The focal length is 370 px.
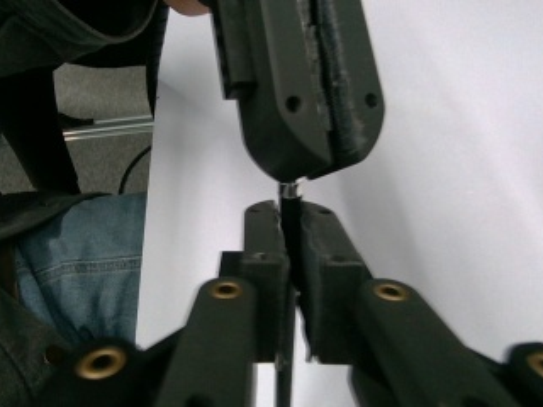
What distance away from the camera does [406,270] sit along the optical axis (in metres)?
0.207

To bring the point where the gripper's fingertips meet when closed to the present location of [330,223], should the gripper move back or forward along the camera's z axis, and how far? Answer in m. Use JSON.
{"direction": "back", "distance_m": 0.019}

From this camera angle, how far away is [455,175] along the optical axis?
0.244 meters

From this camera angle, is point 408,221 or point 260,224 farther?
point 408,221

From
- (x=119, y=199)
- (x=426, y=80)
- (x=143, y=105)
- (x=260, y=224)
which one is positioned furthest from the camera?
(x=143, y=105)

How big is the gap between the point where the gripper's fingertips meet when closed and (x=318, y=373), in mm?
103

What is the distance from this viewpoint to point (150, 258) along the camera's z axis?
21.8cm

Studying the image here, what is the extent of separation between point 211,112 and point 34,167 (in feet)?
0.965

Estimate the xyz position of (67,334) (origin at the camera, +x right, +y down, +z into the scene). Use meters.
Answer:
(-0.170, 0.110, 0.296)

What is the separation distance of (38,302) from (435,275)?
12.01 inches

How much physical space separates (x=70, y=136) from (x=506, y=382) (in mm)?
1399

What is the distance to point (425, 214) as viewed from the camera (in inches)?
8.99

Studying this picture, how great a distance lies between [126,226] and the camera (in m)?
0.352

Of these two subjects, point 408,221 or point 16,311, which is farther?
point 16,311

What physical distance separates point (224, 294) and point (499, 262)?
0.632ft

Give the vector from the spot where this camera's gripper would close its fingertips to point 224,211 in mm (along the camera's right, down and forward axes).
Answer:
(-32, -2, 123)

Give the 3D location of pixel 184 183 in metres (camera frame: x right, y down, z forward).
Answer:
(-0.060, -0.013, 0.250)

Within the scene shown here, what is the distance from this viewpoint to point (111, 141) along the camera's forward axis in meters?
1.197

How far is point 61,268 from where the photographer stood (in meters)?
0.320

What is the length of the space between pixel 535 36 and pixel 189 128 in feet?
0.994

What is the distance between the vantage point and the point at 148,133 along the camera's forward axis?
120.6 cm

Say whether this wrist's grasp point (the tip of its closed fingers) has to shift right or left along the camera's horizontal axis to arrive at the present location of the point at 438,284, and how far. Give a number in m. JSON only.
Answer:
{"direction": "right", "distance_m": 0.087}

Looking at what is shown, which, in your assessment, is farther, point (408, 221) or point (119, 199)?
point (119, 199)

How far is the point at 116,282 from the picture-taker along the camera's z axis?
0.326 metres

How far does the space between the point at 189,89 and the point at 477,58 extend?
0.788ft

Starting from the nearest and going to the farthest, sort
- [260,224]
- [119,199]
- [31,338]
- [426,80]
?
[260,224], [31,338], [426,80], [119,199]

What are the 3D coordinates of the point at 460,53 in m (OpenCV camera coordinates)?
(0.158, -0.126, 0.318)
